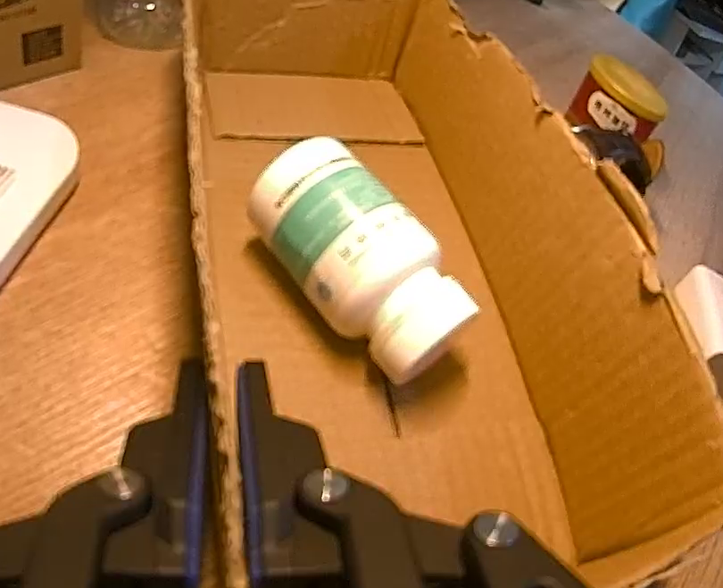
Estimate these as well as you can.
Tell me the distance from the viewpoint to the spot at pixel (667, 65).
55.6 centimeters

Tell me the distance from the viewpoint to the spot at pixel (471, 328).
20.4 centimeters

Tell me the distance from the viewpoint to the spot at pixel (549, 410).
18.4 centimeters

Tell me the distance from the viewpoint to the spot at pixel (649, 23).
96.8 centimeters

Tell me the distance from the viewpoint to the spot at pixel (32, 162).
17.1 centimeters

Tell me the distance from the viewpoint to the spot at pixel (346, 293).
16.3 centimeters

